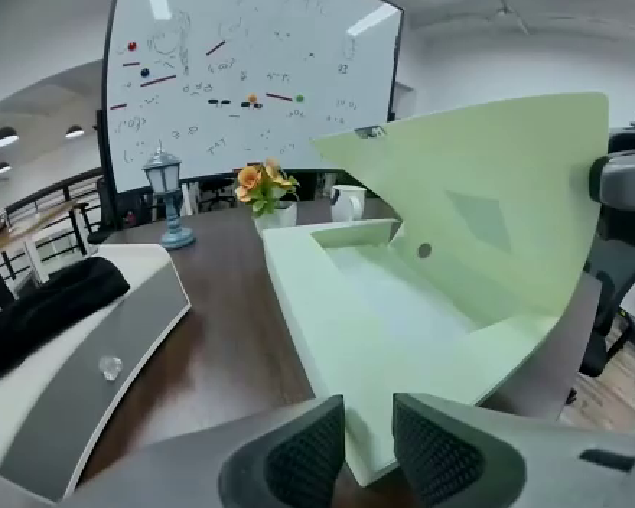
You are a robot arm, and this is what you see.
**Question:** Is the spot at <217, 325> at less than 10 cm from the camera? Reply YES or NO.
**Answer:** NO

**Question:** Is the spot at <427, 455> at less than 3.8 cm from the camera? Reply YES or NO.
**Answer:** NO

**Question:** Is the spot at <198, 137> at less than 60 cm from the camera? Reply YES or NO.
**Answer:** NO

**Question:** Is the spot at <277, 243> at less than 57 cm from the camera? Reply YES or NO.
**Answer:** YES

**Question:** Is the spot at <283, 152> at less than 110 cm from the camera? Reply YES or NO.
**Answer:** YES

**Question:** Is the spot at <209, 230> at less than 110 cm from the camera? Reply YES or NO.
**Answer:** YES

